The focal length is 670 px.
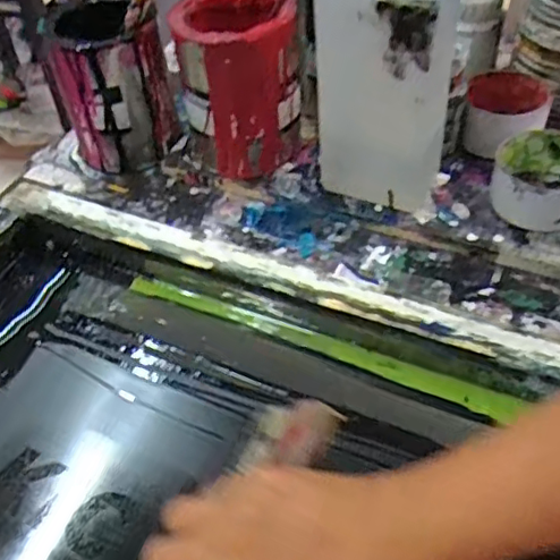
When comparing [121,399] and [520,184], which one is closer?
[121,399]

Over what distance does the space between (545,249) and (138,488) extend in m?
0.367

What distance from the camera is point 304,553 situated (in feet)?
1.068

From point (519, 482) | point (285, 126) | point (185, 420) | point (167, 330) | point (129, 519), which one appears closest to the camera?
point (519, 482)

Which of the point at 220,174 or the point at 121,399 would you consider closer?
the point at 121,399

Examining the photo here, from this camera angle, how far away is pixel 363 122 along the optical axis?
54.0cm

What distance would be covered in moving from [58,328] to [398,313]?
0.277m

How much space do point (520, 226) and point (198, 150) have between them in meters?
0.314

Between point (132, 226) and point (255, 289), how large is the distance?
0.131 m

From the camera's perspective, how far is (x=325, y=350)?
1.689ft

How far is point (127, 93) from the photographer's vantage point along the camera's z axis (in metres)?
0.622

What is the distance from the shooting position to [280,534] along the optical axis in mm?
329

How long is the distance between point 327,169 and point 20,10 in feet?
3.902

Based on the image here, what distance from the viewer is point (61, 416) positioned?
491 mm

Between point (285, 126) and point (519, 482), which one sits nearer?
point (519, 482)

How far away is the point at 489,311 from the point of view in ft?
1.737

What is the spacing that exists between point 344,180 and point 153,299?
20.0 centimetres

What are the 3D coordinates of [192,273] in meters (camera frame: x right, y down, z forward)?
(-0.072, -0.005, 0.544)

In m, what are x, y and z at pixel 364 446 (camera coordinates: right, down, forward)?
(0.057, 0.113, 0.457)

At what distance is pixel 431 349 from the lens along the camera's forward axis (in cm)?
48.1

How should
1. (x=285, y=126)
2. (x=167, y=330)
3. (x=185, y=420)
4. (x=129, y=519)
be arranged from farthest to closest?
1. (x=285, y=126)
2. (x=167, y=330)
3. (x=185, y=420)
4. (x=129, y=519)

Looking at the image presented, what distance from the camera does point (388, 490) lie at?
34.8cm

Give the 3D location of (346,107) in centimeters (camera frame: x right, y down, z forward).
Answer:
(5.4, -14.0, 53.8)
